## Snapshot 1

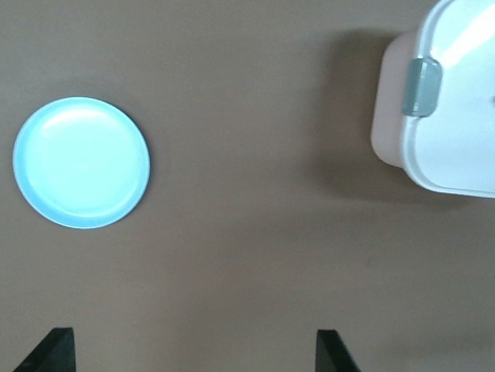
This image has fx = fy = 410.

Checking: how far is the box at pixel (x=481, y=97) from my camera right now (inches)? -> about 19.9 inches
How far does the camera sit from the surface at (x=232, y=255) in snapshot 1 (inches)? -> about 25.2 inches
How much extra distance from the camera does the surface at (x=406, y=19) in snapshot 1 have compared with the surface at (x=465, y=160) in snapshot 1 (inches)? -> about 4.7 inches
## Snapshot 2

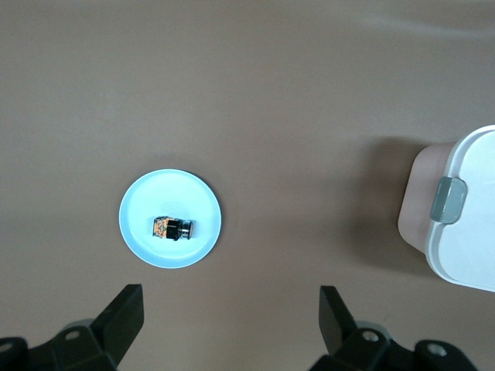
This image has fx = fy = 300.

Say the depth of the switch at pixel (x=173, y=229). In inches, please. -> about 21.1 inches
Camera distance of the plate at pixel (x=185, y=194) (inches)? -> about 21.9 inches
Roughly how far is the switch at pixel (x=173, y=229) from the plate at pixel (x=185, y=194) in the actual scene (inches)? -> about 2.7 inches
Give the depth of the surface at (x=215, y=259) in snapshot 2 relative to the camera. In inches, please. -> about 22.7 inches
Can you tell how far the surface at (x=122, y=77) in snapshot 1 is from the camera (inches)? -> about 22.5 inches
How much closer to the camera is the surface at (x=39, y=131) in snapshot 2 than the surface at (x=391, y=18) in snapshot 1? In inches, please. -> 3.5 inches
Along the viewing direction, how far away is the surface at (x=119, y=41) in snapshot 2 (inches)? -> about 20.6 inches
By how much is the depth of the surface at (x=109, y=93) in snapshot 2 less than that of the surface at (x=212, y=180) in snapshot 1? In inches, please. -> 3.3 inches
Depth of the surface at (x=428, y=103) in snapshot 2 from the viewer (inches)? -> about 21.9 inches
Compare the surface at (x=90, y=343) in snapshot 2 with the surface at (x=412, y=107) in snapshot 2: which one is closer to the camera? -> the surface at (x=90, y=343) in snapshot 2
